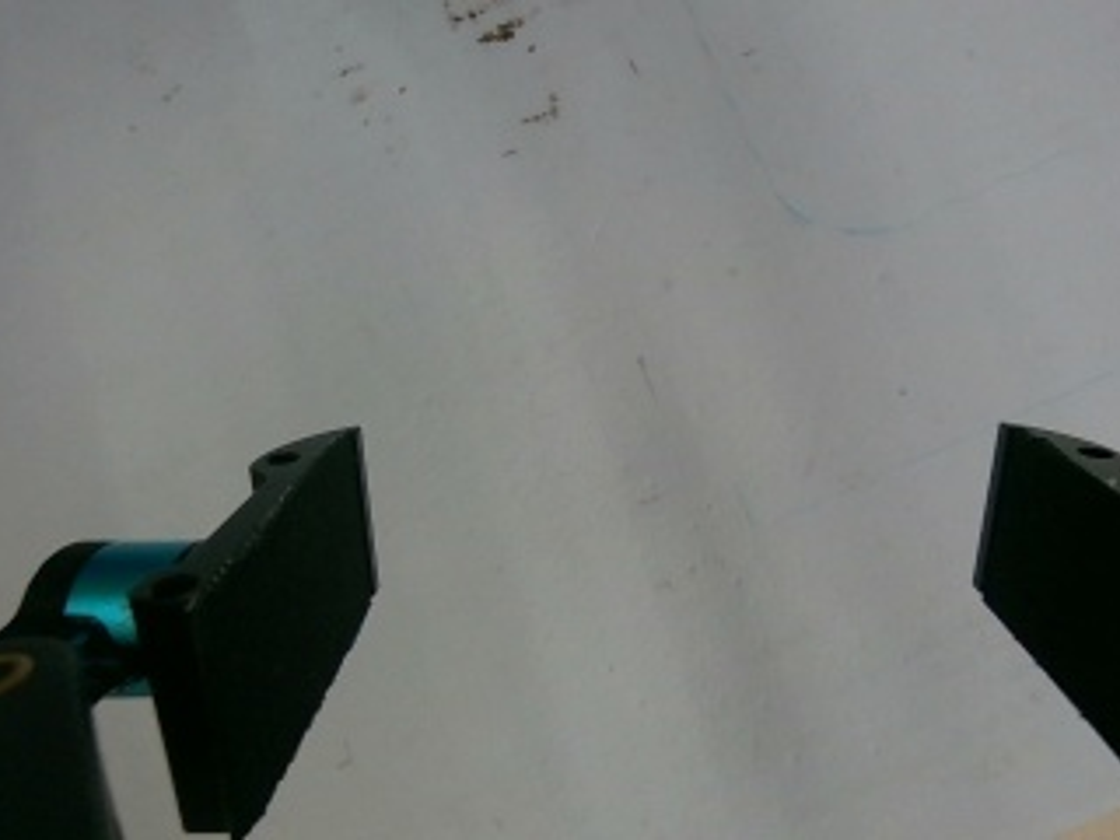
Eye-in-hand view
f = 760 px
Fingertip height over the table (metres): 0.136
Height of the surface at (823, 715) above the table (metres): 0.000
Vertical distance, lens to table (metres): 0.249
